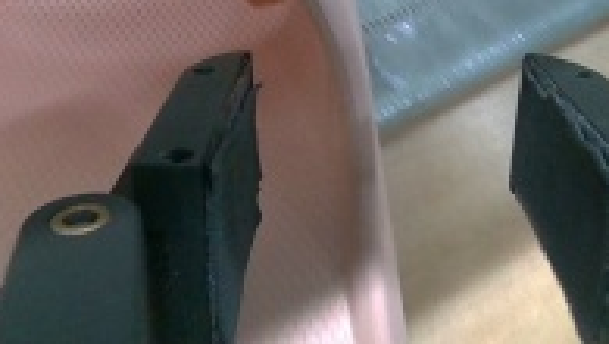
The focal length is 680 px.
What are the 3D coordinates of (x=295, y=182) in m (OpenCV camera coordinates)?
(-0.002, 0.002, 0.154)

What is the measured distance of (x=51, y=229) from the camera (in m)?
0.075

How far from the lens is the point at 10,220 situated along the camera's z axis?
13.9 centimetres

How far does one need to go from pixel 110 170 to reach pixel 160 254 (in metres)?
0.072

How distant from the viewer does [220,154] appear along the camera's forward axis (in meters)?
0.086

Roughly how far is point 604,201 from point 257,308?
0.263 feet

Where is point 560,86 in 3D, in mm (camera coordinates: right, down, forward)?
(38, -13, 96)

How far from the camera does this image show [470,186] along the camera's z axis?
0.171m

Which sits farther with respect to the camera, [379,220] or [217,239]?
[379,220]

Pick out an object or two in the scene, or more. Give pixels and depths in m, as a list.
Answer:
- pink slide sandal (57, 42): 0.158 m

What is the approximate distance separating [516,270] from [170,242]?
106mm

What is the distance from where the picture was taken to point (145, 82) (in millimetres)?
162

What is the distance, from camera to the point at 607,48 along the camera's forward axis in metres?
0.193

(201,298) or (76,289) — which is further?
(201,298)

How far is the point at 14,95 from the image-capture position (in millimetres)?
153

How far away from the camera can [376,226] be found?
0.471 feet

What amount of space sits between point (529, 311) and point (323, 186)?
5.8 centimetres

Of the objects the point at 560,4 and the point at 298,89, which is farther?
the point at 560,4
